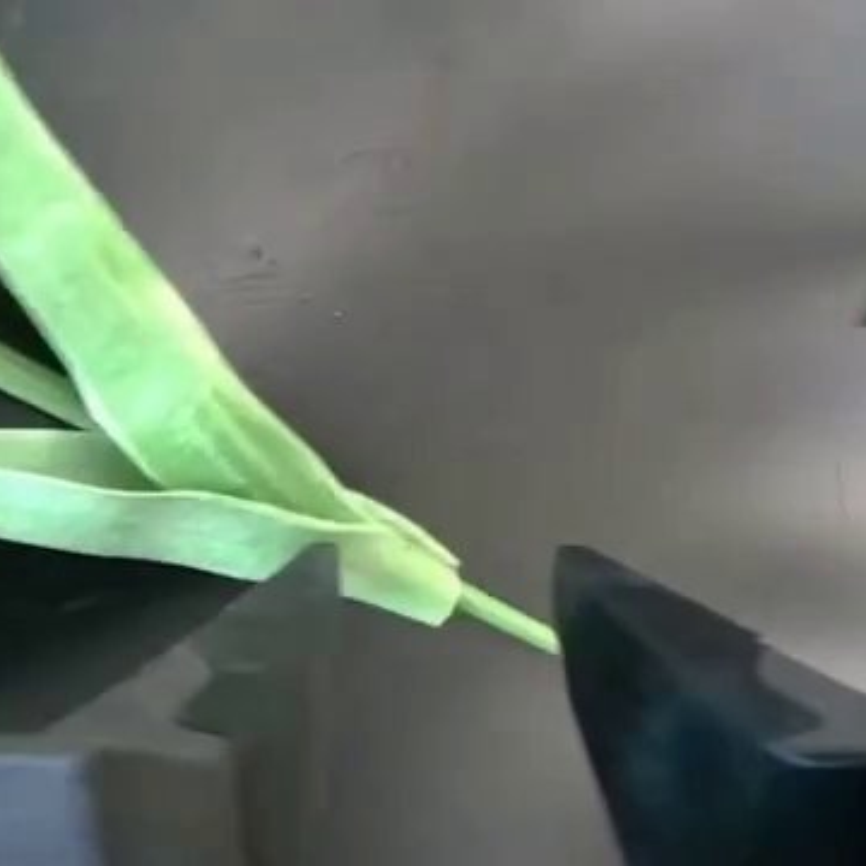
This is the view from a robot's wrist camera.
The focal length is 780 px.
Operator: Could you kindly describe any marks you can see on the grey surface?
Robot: The grey surface has a few small scuffs or scratch-like marks on it.
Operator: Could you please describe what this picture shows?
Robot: A green plant cutting with long, flat leaves and a thin stem lies over a dark grey surface, with two dark gripper fingers at the bottom of the view.
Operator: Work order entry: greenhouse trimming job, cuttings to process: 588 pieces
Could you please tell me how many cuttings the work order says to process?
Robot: The work order says to process 588 pieces.
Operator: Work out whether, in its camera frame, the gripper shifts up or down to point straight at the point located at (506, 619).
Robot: down
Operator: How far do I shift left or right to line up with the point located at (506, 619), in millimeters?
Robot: right 14
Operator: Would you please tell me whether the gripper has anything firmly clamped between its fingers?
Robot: No, the fingers are open and nothing appears to be firmly clamped between them.
